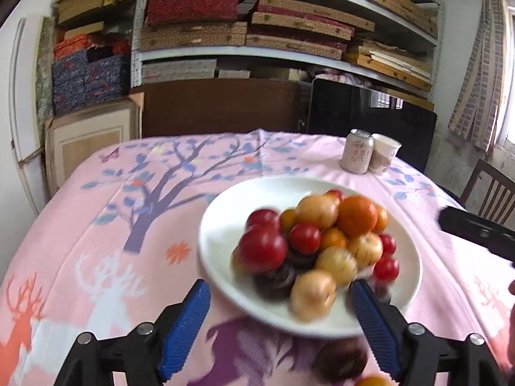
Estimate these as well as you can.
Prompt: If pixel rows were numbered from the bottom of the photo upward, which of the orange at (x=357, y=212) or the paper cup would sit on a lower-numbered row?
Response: The orange

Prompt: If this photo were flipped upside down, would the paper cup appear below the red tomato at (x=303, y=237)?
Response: Yes

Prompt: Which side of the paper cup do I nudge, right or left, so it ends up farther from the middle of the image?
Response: Left

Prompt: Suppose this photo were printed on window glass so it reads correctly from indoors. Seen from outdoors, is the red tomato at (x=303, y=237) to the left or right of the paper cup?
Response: Right

